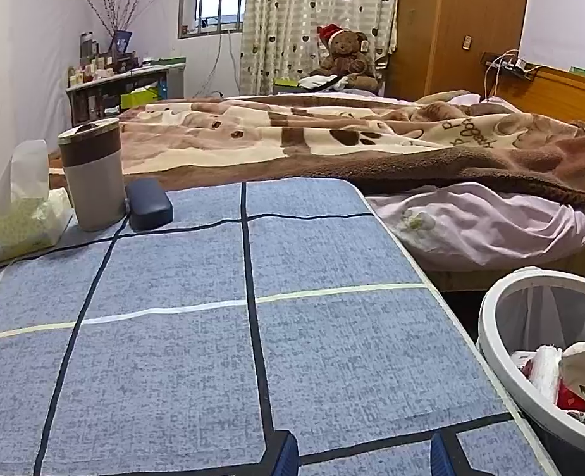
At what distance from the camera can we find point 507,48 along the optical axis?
6.230ft

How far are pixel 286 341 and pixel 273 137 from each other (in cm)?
85.8

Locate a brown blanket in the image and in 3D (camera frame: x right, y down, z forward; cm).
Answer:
[372,142], at (20.6, -26.5, 102.8)

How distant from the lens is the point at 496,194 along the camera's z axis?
29.91 inches

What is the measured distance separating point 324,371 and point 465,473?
185 mm

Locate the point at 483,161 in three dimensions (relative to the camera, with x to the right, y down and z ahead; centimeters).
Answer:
(40.6, -18.8, 78.1)

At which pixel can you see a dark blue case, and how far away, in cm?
(149, 202), 49.4 cm

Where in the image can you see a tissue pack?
(24, 225)

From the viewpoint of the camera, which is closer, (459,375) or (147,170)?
(459,375)

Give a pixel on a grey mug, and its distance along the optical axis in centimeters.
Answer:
(91, 174), 45.7 centimeters

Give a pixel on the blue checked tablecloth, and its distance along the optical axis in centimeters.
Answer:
(170, 364), 26.8 centimeters

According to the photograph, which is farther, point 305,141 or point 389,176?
point 305,141

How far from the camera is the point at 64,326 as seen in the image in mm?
310

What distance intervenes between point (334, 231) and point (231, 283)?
14.1cm

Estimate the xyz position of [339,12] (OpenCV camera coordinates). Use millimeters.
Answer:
(240, -1685, 2511)

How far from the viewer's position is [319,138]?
103.7 cm

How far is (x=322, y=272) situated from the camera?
36.5 centimetres

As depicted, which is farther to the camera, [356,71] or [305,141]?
[356,71]

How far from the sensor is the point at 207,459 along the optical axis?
0.643 ft

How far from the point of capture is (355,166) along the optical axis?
70.0 centimetres

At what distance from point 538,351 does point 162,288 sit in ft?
1.181

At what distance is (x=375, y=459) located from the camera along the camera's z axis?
0.190m
